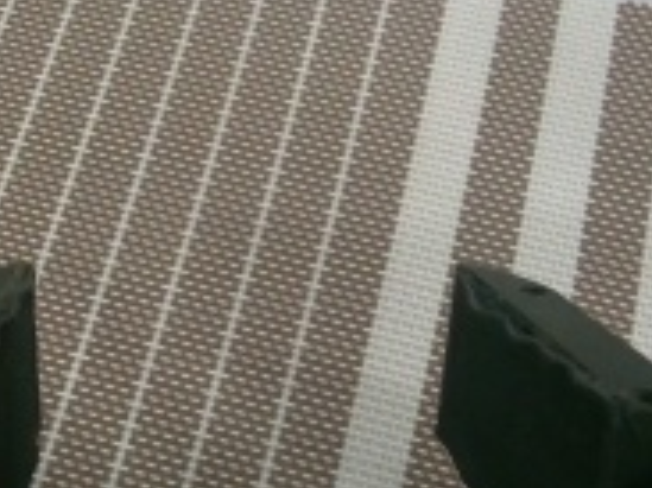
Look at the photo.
What's the depth to the surface at column 322, row 322?
146 millimetres
In this picture, how far from the camera is the surface at column 497, row 169?
161 millimetres
What's the camera's distance to the surface at column 119, row 87?
154 millimetres
How far is the surface at column 514, row 219 from where the picture was taken?
158 millimetres
Estimate the real-world distance between the surface at column 497, row 169 and the surface at column 322, row 322.
47 millimetres
how far between the surface at column 514, row 219 and the surface at column 322, row 286
39 millimetres
Let me check the distance from the surface at column 119, row 87 to the surface at column 372, row 23.
54 millimetres
Give the depth of the surface at column 372, row 23 relative to the camera.
167 millimetres
